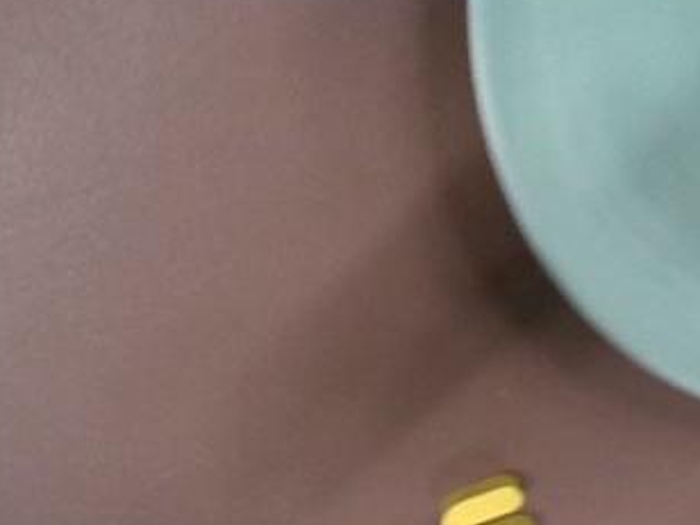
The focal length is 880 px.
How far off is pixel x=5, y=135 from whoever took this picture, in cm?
Approximately 21.7 centimeters.
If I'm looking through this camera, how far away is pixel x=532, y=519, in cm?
Approximately 24.2 centimeters.
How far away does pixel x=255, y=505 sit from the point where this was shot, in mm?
Approximately 241 millimeters.
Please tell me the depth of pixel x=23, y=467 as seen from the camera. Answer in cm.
Approximately 23.8 centimeters.
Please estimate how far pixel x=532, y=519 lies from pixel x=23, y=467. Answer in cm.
Approximately 13.9 centimeters.
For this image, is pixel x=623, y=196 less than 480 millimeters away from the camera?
Yes.
